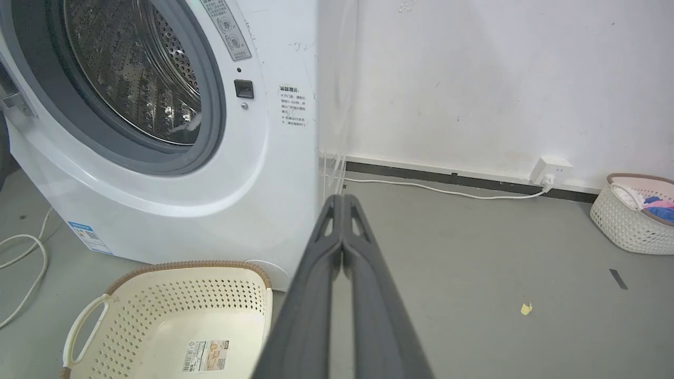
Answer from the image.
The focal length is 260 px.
Q1. How far back from the lens is the spot at pixel (105, 235)?
A1. 57.8 centimeters

Q2. What distance separates the spot at pixel (614, 153) from the spot at pixel (554, 347)?
A2. 68.6 centimeters

Q3. If you measured straight from the spot at pixel (616, 69) to the spot at pixel (308, 226) with a ruler, what would you get?
A3. 94.1 centimeters

Q4. I want to know how far the spot at pixel (616, 69) is from the camera.
A4. 66.6 centimeters

Q5. Distance of the spot at pixel (105, 235) relative to the spot at pixel (459, 82)?
A5. 100.4 centimeters

Q6. Which is further off, the spot at pixel (554, 347) or the spot at pixel (550, 246)?
A6. The spot at pixel (550, 246)

Q7. The spot at pixel (308, 226) vs the spot at pixel (614, 153): is the first one nearer the camera? Write 1 for yes and 0 for no.
A7. 1

